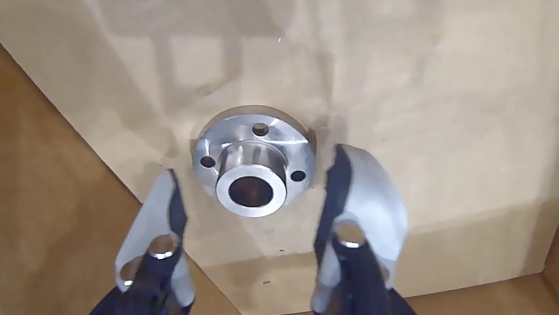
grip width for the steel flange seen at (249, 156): 0.052m.
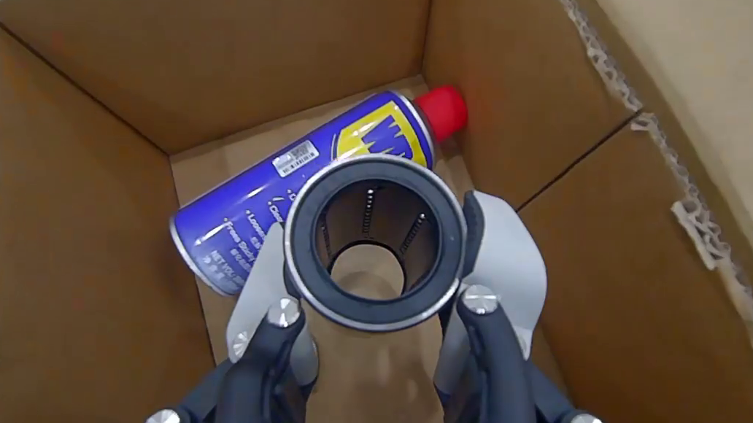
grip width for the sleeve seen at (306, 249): 0.051m.
